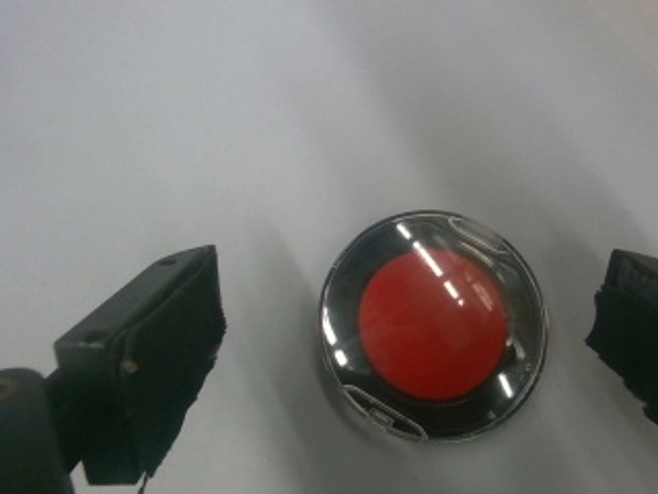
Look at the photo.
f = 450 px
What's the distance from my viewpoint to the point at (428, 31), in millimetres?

154 mm

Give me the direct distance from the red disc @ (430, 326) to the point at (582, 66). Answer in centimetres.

11 cm

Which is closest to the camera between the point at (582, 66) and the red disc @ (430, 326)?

the red disc @ (430, 326)

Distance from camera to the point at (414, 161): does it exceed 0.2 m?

no

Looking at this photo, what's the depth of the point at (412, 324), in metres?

0.12 m

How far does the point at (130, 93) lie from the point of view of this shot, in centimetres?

15 cm

